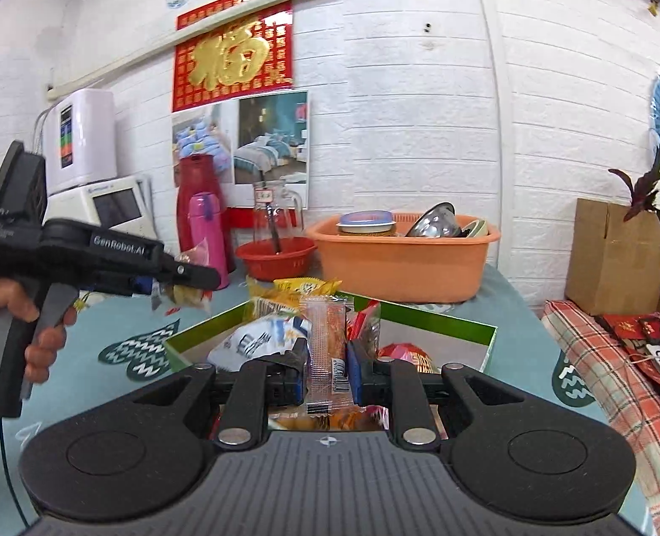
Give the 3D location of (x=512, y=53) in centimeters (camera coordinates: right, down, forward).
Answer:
(41.4, -48.6, 49.9)

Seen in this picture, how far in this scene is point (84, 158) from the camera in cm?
60.2

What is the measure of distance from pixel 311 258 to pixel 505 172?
470mm

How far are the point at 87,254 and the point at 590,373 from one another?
0.652 meters

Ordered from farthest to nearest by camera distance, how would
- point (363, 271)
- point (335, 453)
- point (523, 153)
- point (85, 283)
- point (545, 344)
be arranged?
point (523, 153), point (363, 271), point (545, 344), point (85, 283), point (335, 453)

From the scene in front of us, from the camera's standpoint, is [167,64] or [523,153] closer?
[523,153]

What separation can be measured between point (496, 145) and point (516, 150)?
48 mm

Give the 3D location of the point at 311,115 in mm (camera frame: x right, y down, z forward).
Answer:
(-41, -344, 655)

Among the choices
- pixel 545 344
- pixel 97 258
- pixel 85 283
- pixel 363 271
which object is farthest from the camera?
pixel 363 271

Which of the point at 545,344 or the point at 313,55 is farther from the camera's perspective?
the point at 313,55

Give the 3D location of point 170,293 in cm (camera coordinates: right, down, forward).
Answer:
(-12.1, 2.0, 21.9)

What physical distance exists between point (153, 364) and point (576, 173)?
900mm

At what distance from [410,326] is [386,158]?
0.440 metres

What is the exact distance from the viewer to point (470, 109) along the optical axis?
1.883 ft

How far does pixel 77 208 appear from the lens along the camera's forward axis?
1.973ft

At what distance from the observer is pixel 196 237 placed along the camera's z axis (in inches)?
22.52

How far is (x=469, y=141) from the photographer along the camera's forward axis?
23.53 inches

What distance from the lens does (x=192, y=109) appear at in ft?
2.257

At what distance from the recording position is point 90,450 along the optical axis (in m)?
0.040

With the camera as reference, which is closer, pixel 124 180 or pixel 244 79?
pixel 244 79

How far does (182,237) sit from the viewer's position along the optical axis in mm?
665

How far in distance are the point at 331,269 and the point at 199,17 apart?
2.551 feet

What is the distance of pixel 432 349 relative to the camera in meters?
0.316
